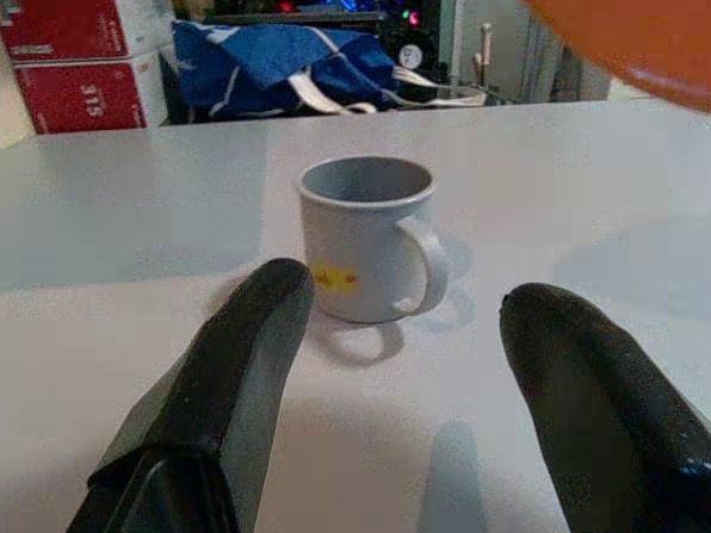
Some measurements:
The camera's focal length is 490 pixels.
Query: Tell me the distance from the viewpoint to point [387, 483].
1) 0.142 metres 2) 0.284 metres 3) 0.100 metres 4) 0.201 metres
Result: 4)
Query: Which one is deeper in the image, point [613, 383] or point [280, 346]?
1) point [613, 383] 2) point [280, 346]
Result: 2)
Query: Point [47, 317]: how much farther than point [389, 360]?
1) 0.022 metres 2) 0.046 metres
Result: 2)
Query: Which object has the greater depth, point [524, 217] or point [471, 463]?
1) point [524, 217] 2) point [471, 463]
Result: 1)
Query: Distance between point [280, 346] and point [471, 463] please
1) 0.055 metres 2) 0.092 metres 3) 0.033 metres 4) 0.153 metres
Result: 4)
